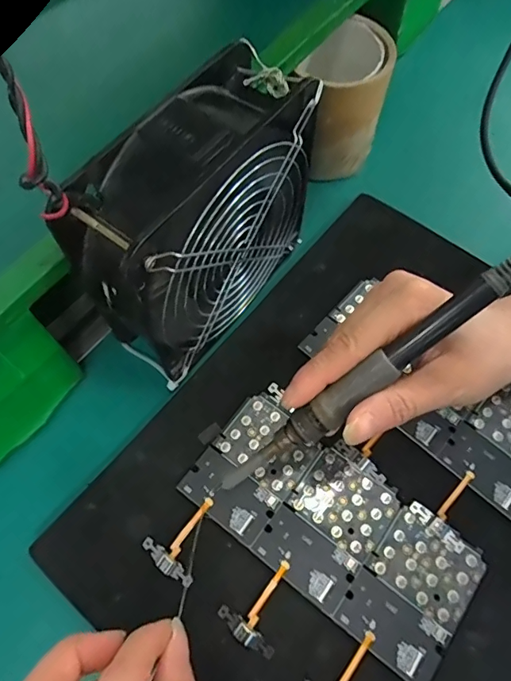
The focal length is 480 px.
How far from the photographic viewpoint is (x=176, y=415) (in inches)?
12.35

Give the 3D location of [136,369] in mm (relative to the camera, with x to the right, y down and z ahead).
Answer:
(-82, 20, 330)

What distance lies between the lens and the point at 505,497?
282 mm

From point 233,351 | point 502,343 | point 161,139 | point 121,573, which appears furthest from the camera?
point 233,351

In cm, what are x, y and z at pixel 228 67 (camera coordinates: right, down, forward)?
(-1.5, -14.9, 26.0)

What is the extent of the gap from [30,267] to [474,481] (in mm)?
279

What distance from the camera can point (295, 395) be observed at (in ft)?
0.770

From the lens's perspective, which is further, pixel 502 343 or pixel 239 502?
pixel 239 502

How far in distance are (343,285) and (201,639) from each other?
239 mm

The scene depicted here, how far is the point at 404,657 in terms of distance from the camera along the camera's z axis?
0.818 ft

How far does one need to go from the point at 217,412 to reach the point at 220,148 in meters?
0.165

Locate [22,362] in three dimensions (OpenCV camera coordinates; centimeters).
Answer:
(-13.1, 1.2, 26.8)

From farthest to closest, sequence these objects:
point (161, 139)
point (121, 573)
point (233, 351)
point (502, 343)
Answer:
1. point (233, 351)
2. point (121, 573)
3. point (502, 343)
4. point (161, 139)

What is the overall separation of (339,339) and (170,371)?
0.125 metres

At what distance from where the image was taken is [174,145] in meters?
0.221

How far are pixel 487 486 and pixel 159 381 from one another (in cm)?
21.7

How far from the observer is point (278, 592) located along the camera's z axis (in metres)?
0.264

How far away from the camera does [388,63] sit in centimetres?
33.8

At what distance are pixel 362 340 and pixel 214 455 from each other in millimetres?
125

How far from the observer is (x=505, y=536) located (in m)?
0.289

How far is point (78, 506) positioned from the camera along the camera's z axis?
288mm

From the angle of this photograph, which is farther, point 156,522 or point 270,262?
point 270,262

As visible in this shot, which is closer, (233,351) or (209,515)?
(209,515)
